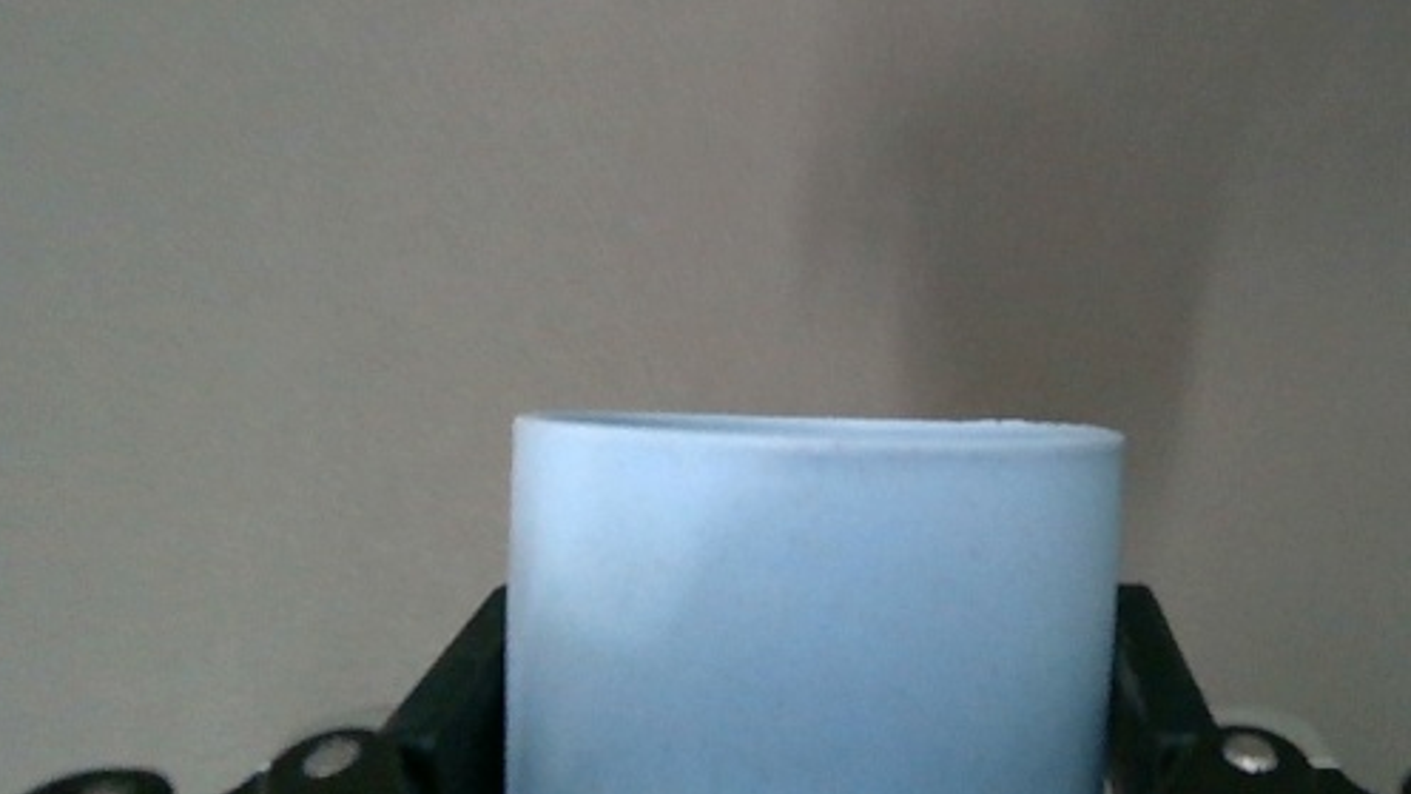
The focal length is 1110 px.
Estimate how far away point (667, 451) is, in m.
0.114
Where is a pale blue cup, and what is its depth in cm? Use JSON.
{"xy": [812, 681], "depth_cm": 11.2}
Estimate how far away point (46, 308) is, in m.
0.272
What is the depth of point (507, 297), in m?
0.276
